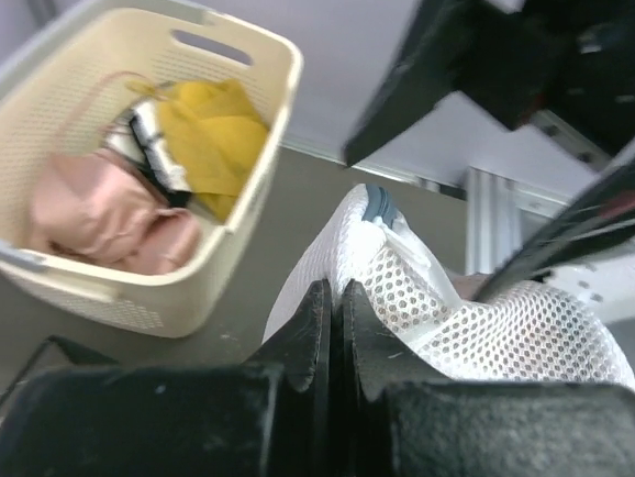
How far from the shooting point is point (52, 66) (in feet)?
1.605

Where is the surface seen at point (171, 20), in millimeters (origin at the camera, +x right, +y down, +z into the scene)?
(-189, -283, 561)

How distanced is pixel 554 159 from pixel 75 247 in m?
0.706

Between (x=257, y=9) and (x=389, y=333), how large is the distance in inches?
23.75

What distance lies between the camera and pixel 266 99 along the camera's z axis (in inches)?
24.14

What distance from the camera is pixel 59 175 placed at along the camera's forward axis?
48.2 cm

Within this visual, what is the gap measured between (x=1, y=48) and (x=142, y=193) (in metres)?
0.338

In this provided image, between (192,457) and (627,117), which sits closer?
(192,457)

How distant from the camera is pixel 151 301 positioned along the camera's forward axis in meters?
0.399

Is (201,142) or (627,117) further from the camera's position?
(201,142)

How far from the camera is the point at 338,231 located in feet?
0.501

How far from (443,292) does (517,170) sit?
66.3 centimetres

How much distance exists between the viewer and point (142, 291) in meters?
0.371

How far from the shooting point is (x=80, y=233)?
47.5 centimetres

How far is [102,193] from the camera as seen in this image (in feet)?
1.591

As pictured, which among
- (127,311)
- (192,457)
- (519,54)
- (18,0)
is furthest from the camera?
(18,0)

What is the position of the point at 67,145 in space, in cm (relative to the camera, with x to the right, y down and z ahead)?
(-31.2, -11.6, 54.5)
